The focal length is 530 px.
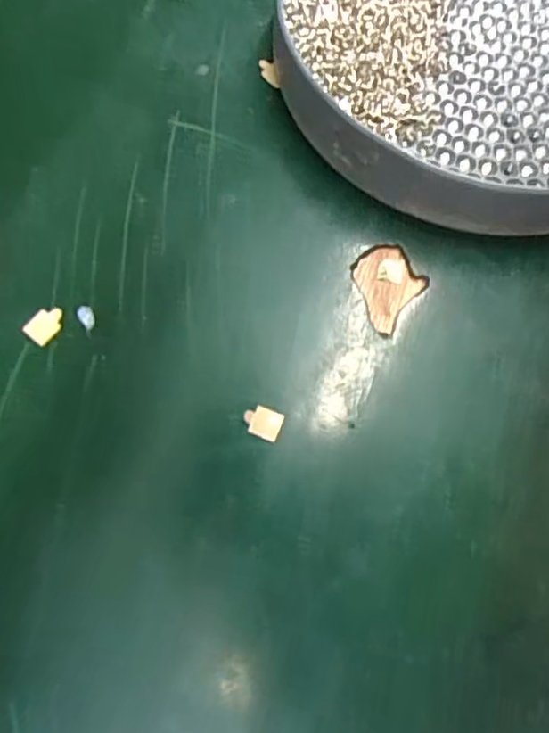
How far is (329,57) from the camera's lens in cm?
13.2

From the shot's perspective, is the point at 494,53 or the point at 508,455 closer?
the point at 508,455

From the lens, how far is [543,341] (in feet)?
0.41

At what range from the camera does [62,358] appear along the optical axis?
0.12m

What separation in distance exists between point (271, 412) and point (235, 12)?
0.12 metres

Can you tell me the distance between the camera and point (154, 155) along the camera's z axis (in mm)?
134

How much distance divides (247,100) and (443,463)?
0.348ft

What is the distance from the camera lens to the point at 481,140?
0.428ft

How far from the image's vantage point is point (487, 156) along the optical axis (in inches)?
5.09

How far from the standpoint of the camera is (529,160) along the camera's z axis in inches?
5.10

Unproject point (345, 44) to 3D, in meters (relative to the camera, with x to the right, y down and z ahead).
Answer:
(0.018, -0.081, 0.134)

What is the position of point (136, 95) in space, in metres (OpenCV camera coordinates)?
(-0.036, -0.071, 0.140)

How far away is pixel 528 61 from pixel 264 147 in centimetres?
7.3

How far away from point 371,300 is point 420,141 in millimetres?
41

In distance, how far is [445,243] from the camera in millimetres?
130

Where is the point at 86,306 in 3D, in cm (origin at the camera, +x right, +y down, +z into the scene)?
(-4.3, -1.4, 12.2)

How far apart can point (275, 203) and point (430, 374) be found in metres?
0.06

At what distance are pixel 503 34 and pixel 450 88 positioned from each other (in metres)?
0.03

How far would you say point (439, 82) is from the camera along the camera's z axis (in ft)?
0.44
